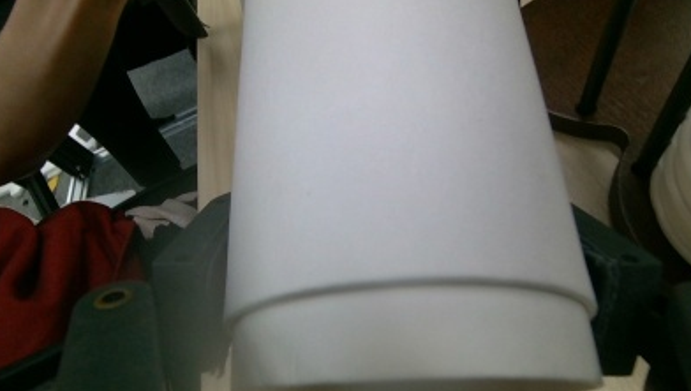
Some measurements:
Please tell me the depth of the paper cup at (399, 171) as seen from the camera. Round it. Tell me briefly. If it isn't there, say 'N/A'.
About 0.06 meters.
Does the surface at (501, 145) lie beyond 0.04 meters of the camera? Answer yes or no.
Yes.
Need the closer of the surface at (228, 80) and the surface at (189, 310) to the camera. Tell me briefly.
the surface at (189, 310)
